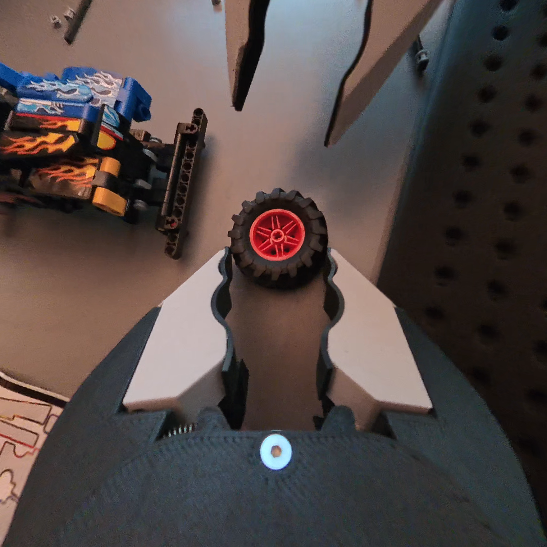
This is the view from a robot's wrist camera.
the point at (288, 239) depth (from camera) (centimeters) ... 13.9
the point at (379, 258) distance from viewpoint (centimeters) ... 14.9
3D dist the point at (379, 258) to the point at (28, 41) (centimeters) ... 35.2
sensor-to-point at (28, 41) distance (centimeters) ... 23.1
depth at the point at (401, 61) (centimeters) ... 17.6
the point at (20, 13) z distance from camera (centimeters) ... 24.0
